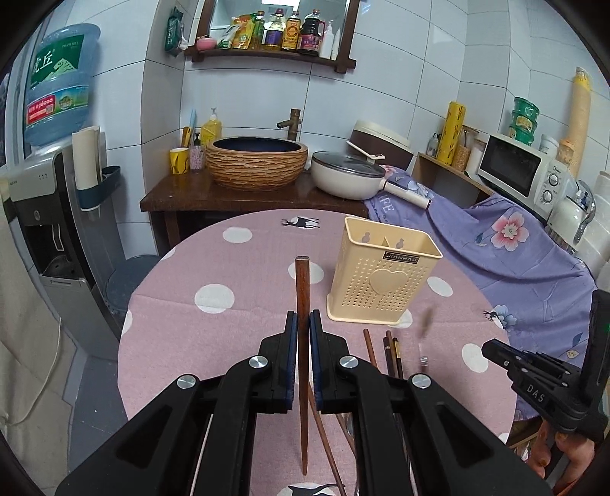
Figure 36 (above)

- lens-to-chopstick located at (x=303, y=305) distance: 120 mm
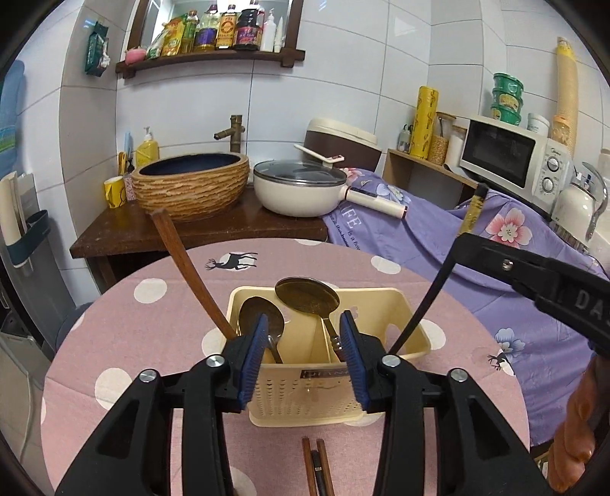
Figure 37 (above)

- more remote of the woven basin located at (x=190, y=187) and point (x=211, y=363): the woven basin located at (x=190, y=187)
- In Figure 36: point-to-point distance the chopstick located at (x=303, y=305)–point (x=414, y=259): 229 mm
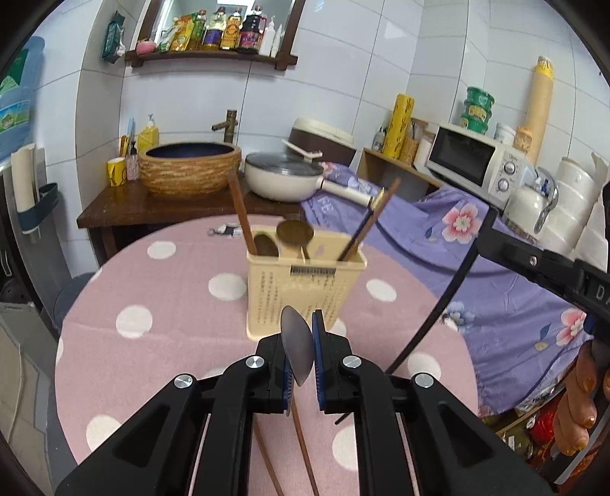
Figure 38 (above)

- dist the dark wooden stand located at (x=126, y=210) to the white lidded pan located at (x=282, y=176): 509 mm
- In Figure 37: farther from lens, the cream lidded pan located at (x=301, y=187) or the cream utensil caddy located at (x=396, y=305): the cream lidded pan
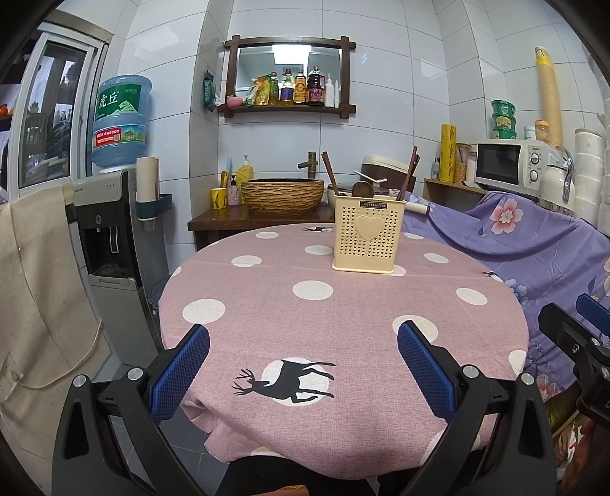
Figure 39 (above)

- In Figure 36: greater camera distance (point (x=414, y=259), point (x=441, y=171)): point (x=441, y=171)
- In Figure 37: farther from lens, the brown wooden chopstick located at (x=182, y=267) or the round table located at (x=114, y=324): the round table
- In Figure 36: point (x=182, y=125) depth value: 870 mm
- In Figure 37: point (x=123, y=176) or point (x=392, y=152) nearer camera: point (x=123, y=176)
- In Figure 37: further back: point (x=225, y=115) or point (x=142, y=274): point (x=225, y=115)
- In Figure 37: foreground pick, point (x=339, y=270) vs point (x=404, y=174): point (x=339, y=270)
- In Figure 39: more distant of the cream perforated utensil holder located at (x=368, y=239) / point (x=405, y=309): the cream perforated utensil holder located at (x=368, y=239)
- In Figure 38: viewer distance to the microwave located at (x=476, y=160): 687 mm
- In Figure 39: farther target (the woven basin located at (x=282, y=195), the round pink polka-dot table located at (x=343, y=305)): the woven basin
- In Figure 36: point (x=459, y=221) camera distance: 758 mm
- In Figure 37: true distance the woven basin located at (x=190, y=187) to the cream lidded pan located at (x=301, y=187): 279 mm
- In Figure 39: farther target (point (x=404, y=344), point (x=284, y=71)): point (x=284, y=71)
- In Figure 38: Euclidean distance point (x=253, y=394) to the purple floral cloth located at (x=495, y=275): 781 mm
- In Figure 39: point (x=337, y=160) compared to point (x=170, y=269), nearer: point (x=170, y=269)
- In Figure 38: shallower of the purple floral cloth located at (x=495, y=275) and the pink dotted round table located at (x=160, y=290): the pink dotted round table
